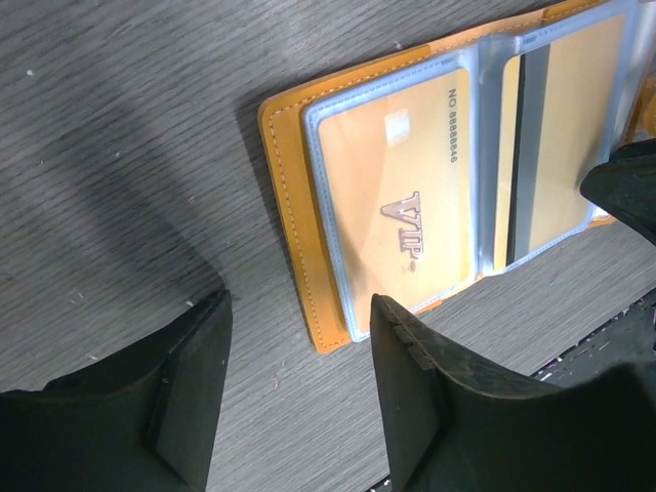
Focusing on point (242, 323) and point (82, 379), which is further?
point (242, 323)

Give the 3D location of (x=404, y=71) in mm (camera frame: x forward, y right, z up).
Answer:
(129, 22, 51)

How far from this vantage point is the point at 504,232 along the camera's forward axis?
0.176m

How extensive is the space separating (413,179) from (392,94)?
0.099 feet

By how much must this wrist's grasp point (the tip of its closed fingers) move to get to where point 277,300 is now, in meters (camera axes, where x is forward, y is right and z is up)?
(0.011, -0.008, -0.001)

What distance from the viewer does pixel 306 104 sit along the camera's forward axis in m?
0.122

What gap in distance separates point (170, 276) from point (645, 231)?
172mm

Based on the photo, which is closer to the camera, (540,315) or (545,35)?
(545,35)

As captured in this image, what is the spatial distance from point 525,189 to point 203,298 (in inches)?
4.86

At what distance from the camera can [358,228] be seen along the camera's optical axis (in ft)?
0.481

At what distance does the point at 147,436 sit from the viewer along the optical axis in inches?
2.68

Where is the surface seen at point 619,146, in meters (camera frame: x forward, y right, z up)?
(0.185, 0.118, 0.041)

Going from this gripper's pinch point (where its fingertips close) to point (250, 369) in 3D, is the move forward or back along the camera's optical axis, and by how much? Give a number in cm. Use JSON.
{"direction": "forward", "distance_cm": 2.1}

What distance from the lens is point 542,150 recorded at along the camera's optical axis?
0.163 m

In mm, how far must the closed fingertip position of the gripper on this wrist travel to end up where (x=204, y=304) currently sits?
33

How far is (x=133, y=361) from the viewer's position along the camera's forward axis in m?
0.084

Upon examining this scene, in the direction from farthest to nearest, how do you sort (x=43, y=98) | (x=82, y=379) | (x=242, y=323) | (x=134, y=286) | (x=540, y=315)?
(x=540, y=315) > (x=242, y=323) > (x=134, y=286) > (x=43, y=98) > (x=82, y=379)

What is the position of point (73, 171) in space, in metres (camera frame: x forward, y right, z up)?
(0.111, -0.066, 0.019)

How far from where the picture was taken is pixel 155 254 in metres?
0.131

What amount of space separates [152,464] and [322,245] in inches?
3.51

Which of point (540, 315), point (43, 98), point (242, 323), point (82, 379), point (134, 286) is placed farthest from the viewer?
point (540, 315)

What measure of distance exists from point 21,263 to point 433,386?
0.111 metres

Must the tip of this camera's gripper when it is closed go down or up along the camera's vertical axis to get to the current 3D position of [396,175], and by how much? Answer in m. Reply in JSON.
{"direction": "up", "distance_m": 0.041}

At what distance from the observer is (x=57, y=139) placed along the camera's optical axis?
0.349 ft

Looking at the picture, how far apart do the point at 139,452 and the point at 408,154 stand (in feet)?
0.367

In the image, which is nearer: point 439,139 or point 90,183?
point 90,183

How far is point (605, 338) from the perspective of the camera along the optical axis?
11.28 inches
